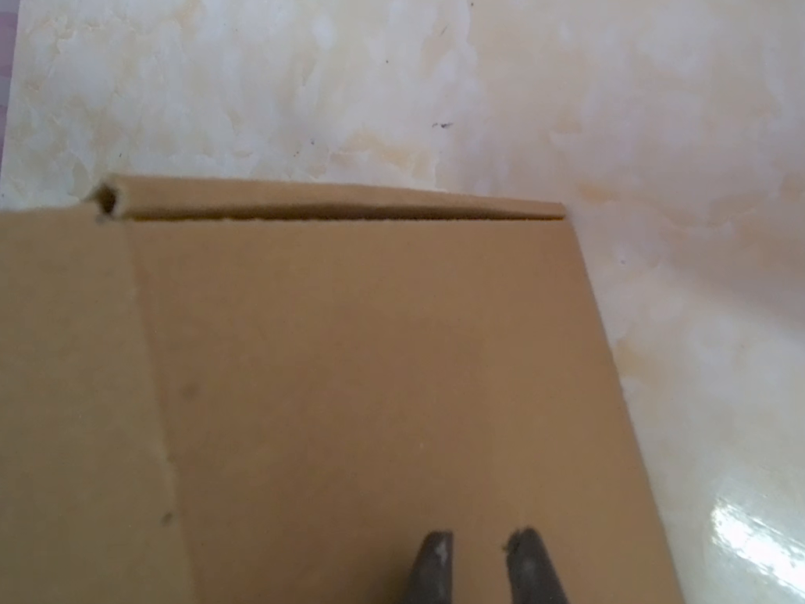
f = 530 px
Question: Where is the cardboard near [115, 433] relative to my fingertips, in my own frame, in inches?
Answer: left 1.7 inches, up 1.6 inches, back 0.5 inches

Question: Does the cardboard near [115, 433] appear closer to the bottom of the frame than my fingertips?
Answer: no

